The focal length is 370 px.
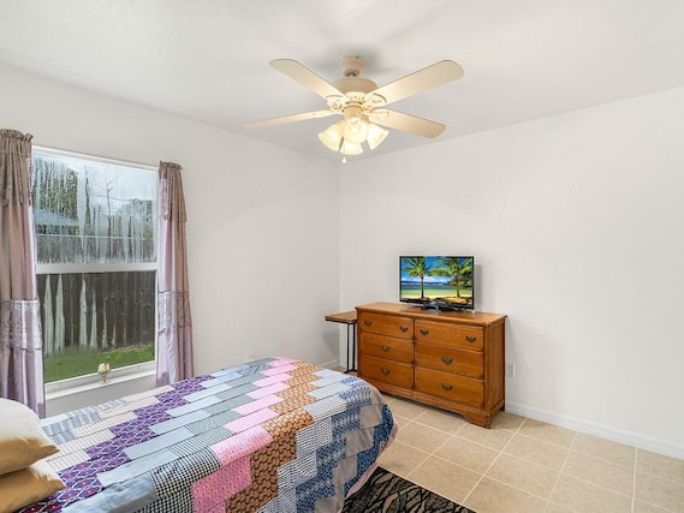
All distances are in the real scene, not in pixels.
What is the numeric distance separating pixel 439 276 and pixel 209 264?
2.18m

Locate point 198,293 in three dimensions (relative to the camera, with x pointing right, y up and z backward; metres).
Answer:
(-1.29, -0.34, -3.31)

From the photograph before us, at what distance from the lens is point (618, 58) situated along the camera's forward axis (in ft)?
7.32

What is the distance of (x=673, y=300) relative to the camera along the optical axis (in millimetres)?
2640

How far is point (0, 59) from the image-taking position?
221 cm

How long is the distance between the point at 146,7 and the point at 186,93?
955mm

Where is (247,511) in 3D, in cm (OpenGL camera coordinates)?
(-39, -104, -151)

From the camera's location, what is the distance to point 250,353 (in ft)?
12.2

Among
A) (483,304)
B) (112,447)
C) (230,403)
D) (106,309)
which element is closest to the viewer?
(112,447)

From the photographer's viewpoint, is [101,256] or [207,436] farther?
[101,256]

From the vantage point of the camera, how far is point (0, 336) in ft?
7.19

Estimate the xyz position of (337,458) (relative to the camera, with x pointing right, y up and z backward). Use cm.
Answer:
(-3, -105, -193)

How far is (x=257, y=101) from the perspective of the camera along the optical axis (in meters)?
2.80

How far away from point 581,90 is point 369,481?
3013 mm

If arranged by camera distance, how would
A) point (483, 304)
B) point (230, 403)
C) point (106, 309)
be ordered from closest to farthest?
point (230, 403) → point (106, 309) → point (483, 304)

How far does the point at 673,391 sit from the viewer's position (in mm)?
2644

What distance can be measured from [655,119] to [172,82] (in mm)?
3411

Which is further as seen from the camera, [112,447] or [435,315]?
[435,315]

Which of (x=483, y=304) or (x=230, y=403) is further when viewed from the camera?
(x=483, y=304)

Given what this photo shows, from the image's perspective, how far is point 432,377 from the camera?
3.35 meters

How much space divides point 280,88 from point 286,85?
0.20 ft

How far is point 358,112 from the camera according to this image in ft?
6.99

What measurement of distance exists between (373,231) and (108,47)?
9.86 feet
